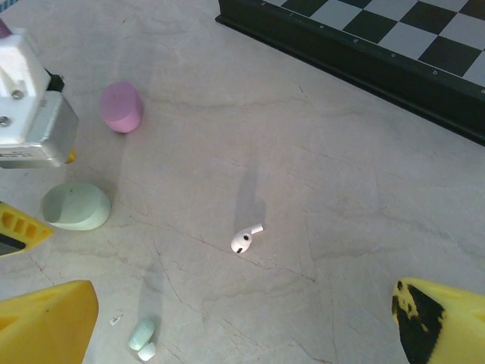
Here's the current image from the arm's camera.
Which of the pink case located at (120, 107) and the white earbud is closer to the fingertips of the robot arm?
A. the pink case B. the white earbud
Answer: B
